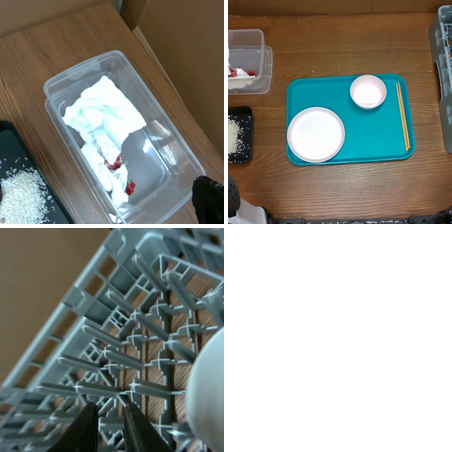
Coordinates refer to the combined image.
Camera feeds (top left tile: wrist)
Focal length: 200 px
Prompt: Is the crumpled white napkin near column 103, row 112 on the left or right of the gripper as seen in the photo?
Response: Relative to the end effector, the crumpled white napkin near column 103, row 112 falls on the right.

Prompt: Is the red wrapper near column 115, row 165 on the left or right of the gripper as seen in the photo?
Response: Relative to the end effector, the red wrapper near column 115, row 165 falls on the right.

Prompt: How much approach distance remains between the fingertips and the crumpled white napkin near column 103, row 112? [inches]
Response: Only counting the approach direction, the crumpled white napkin near column 103, row 112 is forward of the fingertip plane by 13.1 inches.

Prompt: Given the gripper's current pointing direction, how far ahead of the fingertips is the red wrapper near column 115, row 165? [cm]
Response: Moving straight along its axis, the tool tip reaches the level of the red wrapper near column 115, row 165 after 25.2 centimetres.

